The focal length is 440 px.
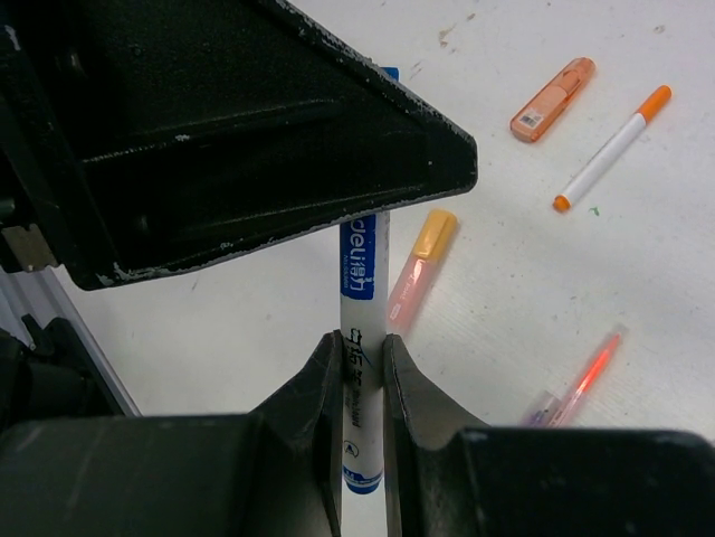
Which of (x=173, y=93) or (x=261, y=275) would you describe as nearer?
(x=173, y=93)

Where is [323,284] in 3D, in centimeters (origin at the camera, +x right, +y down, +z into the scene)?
(-3.7, 0.8, 38.1)

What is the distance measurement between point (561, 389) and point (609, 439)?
28.7 centimetres

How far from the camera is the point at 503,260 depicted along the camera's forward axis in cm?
33.3

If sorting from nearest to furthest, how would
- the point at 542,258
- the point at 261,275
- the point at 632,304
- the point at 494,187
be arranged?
the point at 632,304 → the point at 542,258 → the point at 494,187 → the point at 261,275

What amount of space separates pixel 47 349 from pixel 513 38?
54.7 cm

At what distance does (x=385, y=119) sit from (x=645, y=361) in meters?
0.271

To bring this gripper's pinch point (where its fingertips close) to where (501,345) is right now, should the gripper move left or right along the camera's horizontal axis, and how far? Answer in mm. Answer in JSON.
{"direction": "right", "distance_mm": 97}

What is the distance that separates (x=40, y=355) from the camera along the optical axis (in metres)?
0.439

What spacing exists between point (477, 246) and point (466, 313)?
55 millimetres

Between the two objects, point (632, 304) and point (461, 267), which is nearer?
point (632, 304)

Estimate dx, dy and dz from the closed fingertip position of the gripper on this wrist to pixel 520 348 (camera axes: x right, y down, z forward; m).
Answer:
(0.109, 0.033, 0.158)

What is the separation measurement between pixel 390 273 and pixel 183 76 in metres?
0.288

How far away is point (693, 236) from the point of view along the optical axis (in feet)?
0.963

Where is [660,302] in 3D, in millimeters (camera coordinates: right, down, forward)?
(194, 18, 287)

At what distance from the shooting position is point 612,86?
350mm

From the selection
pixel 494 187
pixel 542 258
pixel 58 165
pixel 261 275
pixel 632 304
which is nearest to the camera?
pixel 58 165

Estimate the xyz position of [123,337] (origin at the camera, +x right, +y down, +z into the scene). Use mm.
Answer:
(-247, 63, 443)

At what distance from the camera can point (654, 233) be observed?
0.303m

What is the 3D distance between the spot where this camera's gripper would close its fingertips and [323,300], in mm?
229

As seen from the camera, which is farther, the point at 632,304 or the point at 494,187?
the point at 494,187

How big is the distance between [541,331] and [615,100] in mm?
198

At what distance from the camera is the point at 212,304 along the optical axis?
0.416 metres

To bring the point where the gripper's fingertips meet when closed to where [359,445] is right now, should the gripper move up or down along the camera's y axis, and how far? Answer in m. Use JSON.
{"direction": "down", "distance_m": 0.040}

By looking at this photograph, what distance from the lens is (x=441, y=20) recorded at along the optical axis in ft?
1.439

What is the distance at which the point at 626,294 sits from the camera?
296 millimetres

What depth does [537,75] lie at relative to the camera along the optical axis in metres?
0.378
